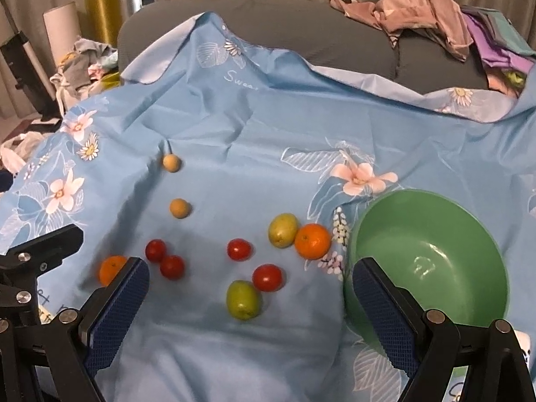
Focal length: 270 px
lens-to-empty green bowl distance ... 12 inches.
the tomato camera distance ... 11 inches.
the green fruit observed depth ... 10 inches.
